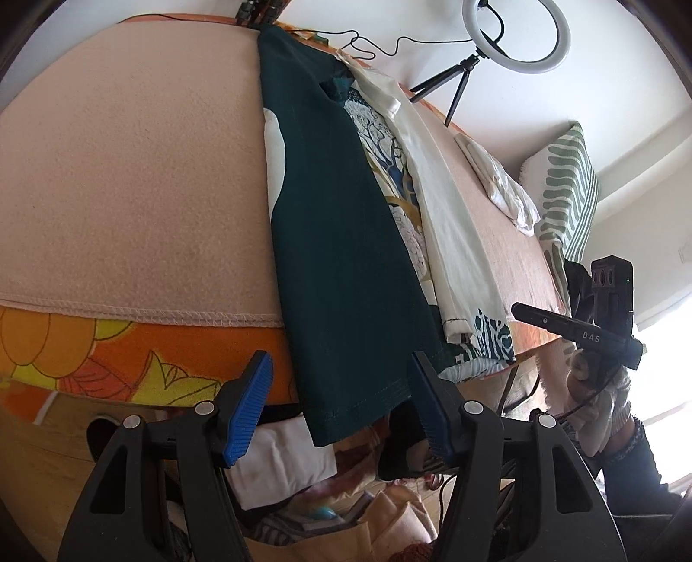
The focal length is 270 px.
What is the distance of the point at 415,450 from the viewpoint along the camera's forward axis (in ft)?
1.396

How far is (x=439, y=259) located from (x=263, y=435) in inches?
15.09

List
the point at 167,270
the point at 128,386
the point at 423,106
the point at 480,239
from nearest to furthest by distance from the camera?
the point at 128,386 < the point at 167,270 < the point at 480,239 < the point at 423,106

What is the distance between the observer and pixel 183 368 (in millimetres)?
101

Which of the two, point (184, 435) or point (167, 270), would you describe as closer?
point (184, 435)

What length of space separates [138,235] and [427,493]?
804mm

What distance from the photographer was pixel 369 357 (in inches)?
5.47

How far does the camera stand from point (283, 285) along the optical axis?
135 mm

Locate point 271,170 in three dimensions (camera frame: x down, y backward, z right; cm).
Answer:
(-7.7, -16.0, -4.6)

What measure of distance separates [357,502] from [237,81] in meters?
0.638

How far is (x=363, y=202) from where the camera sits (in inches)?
7.41

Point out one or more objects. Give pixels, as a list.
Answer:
- window (666, 371)

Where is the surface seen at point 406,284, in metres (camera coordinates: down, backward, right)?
(-0.002, -0.177, 0.044)

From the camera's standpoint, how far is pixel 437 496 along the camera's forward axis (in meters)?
0.549

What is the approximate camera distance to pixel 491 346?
0.737 feet

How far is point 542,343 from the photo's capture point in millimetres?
350

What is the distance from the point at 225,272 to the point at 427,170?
0.272m

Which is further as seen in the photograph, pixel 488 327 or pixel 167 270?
pixel 488 327
